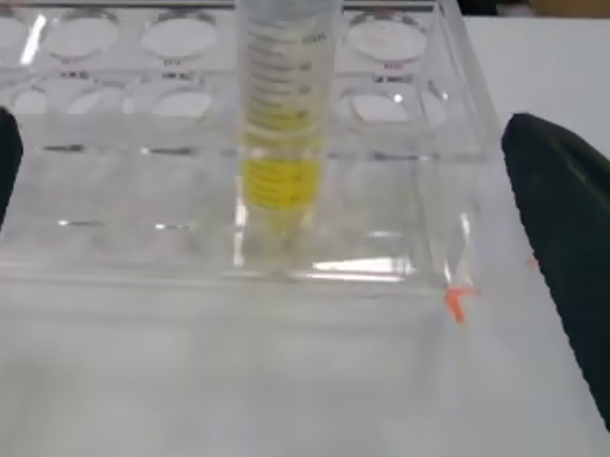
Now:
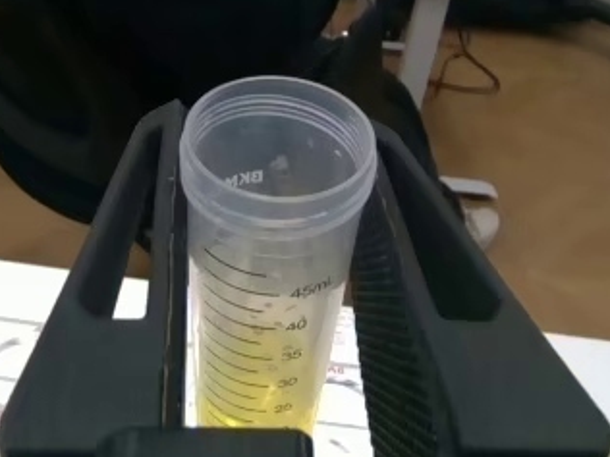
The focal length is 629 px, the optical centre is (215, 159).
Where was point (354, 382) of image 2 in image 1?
[399, 71]
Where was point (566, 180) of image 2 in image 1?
out of view
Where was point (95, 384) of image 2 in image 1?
on the gripper
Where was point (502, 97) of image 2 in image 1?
out of view
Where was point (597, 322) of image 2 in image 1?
out of view
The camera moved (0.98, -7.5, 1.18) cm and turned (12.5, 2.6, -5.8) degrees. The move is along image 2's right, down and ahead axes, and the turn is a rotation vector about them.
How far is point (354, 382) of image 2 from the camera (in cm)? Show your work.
In image 1: (399, 71)
Lens distortion: small
With the camera's turn undone = (399, 71) rotated by (-12.5, -2.6, 5.8) degrees = (369, 226)
Shift in y = 226 - 382 = -156 px
Pixels from centre = 226 - 159 = 67 px
Depth = (focal length × move down - pixels from centre × move ahead) / shift = (629 × (-7.5) - 67 × 1.18) / (-156) = (-4717.5 - 79.06) / (-156) = -4796.56 / (-156) = 30.7 cm
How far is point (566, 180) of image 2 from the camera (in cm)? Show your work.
In image 1: out of view, so can't triangulate
Depth by eye ≈ 176.7 cm
